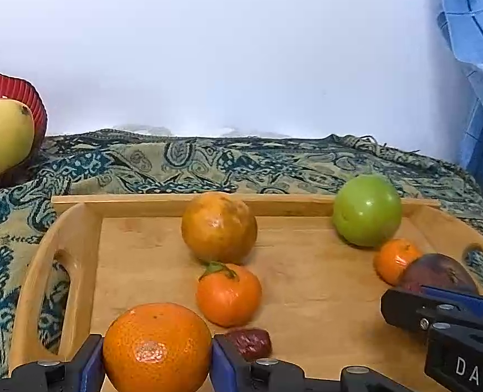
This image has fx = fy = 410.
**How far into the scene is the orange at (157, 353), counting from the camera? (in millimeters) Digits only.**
123

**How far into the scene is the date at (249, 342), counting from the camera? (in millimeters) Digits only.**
216

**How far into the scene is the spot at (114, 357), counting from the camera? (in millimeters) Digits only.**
124

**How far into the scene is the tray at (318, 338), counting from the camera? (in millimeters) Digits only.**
247

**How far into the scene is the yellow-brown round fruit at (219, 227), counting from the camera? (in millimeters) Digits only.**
272

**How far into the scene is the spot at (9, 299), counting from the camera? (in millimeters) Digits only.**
236

